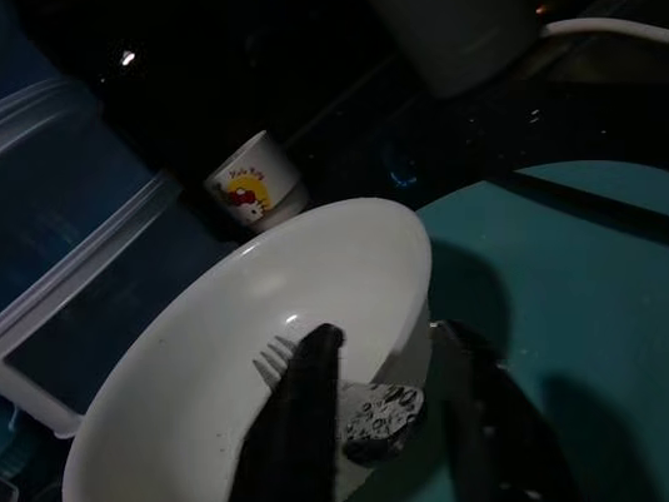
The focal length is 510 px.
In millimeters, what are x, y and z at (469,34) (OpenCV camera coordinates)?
(112, -179, 417)

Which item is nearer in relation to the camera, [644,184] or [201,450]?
[644,184]

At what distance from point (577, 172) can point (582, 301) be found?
63 millimetres

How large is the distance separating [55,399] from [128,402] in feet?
0.71

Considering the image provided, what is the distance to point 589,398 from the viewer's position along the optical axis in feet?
0.45

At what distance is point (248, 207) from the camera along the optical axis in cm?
50.0

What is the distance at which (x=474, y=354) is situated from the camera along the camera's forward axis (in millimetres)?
90

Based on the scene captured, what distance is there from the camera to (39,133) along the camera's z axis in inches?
14.63

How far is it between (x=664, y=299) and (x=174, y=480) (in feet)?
0.60

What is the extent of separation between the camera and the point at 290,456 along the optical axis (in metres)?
0.07

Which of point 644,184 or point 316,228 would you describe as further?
point 316,228

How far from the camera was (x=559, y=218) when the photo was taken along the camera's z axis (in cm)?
19.4

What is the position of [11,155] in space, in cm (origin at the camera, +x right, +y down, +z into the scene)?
(-22.5, -6.6, 36.0)

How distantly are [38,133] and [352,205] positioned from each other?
272 mm

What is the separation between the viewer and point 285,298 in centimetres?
25.2

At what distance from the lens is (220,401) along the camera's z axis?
23.0 centimetres

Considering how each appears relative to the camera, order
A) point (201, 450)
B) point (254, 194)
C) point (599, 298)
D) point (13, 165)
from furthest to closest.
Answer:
point (254, 194) > point (13, 165) > point (201, 450) > point (599, 298)
